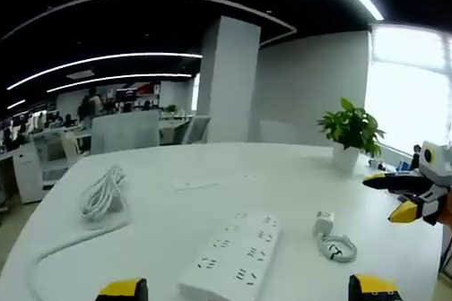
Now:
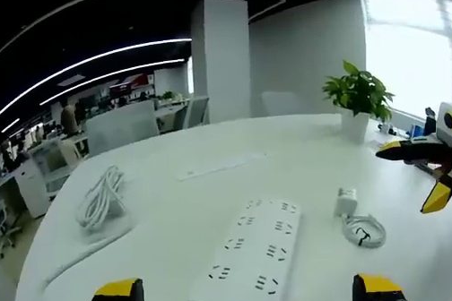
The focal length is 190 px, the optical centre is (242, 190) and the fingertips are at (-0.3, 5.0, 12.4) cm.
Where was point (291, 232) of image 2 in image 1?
[271, 240]
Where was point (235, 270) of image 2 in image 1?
[220, 263]
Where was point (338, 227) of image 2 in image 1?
[314, 242]
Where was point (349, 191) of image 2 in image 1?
[327, 214]
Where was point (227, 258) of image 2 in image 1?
[214, 253]
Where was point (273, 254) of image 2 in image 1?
[254, 255]
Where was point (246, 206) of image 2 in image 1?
[233, 216]
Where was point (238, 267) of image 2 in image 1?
[223, 261]
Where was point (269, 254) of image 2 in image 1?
[250, 254]
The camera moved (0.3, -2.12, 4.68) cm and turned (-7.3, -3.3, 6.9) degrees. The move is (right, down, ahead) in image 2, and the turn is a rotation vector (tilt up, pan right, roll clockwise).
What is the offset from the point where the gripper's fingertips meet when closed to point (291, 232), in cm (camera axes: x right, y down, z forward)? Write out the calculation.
Match in image 1: (271, 240)
Lens distortion: small
With the camera's turn undone = (271, 240) rotated by (7.3, 3.3, -6.9) degrees = (286, 211)
Parallax in y = 211 − 232 = -21 px
Pixels from centre = 211 − 190 = 21 px
Depth = (focal length × move down − pixels from centre × move ahead) ÷ parallax = (190 × (-2.12) − 21 × 4.68) ÷ (-21) = (-402.8 − 98.28) ÷ (-21) = -501.08 ÷ (-21) = 23.9 cm
Right of the camera ≈ 6.5 cm
Down from the camera ≈ 5.5 cm
Offset = (right, down, depth) − fingertips = (6.5, 5.5, 23.9) − (-0.3, 5.0, 12.4) = (6.8, 0.5, 11.5) cm
Between the fingers? no
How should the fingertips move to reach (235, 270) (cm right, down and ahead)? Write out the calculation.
Match in image 1: (220, 263)
Lens distortion: small
With the camera's turn undone = (220, 263) rotated by (7.3, 3.3, -6.9) degrees = (239, 238)
Parallax in y = 238 − 270 = -32 px
Pixels from centre = 238 − 190 = 48 px
Depth = (focal length × move down − pixels from centre × move ahead) ÷ parallax = (190 × (-2.12) − 48 × 4.68) ÷ (-32) = (-402.8 − 224.64) ÷ (-32) = -627.44 ÷ (-32) = 19.6 cm
Right of the camera ≈ -0.8 cm
Down from the camera ≈ 8.9 cm
Offset = (right, down, depth) − fingertips = (-0.8, 8.9, 19.6) − (-0.3, 5.0, 12.4) = (-0.5, 3.9, 7.2) cm
Between the fingers? no
